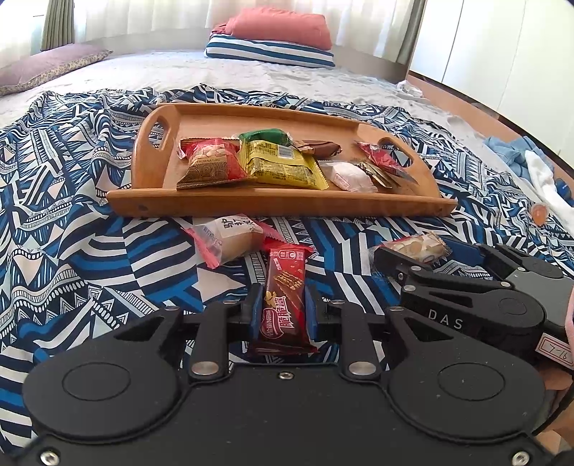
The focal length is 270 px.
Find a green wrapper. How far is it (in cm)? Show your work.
Position in the image: (266, 136)
Opposite edges: (241, 133), (290, 138)
Size in pixels = √((290 − 241)² + (138 − 133)²) = 49 px
Physical size ≈ 5.8 cm
Depth = focal length × physical size ÷ size in pixels = 270 × 5.8 ÷ 49 = 32.0 cm
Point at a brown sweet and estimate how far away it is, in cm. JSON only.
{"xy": [321, 148], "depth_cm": 29.8}
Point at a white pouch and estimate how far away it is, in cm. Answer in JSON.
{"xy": [348, 176], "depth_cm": 26.8}
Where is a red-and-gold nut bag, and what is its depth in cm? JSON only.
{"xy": [210, 163], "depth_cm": 20.7}
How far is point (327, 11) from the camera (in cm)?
122.5
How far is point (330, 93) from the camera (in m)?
0.71
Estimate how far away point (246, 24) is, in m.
1.00
